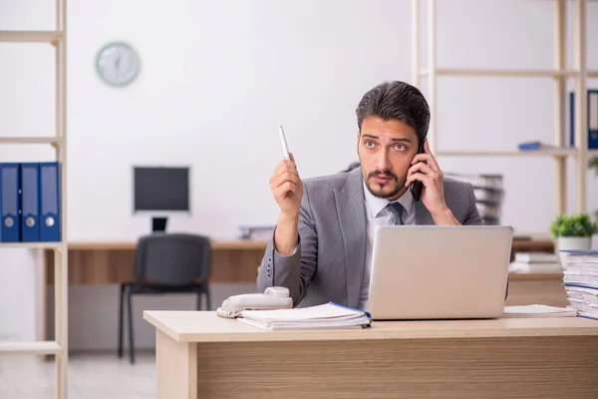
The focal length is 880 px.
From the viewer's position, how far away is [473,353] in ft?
6.40

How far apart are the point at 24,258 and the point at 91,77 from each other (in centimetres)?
142

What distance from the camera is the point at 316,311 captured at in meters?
1.85

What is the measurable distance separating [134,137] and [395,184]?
4.50 metres

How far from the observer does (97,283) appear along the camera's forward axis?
241 inches

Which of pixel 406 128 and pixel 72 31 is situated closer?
pixel 406 128

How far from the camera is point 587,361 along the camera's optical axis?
2.03m

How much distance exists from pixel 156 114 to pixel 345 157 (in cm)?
149

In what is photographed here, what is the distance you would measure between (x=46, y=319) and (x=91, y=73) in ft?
6.09

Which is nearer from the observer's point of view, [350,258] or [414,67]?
[350,258]

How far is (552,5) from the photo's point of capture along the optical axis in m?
7.09

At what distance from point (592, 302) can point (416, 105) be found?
684 mm

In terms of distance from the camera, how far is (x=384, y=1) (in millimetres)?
7016

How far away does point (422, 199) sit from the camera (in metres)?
2.40

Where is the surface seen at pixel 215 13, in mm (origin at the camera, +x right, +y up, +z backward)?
(-637, 1422, -6734)

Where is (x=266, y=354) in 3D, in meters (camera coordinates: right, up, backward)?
(-0.07, -0.32, -1.84)

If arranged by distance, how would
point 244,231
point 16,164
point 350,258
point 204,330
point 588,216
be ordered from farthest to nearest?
point 244,231, point 588,216, point 16,164, point 350,258, point 204,330

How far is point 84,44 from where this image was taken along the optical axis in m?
6.57

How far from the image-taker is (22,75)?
6.43 meters

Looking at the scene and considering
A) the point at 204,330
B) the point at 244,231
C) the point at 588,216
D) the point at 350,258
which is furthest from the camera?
the point at 244,231

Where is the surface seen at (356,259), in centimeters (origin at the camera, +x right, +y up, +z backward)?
(15, -16, -234)

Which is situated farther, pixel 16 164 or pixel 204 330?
pixel 16 164

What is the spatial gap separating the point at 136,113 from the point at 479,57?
2772mm
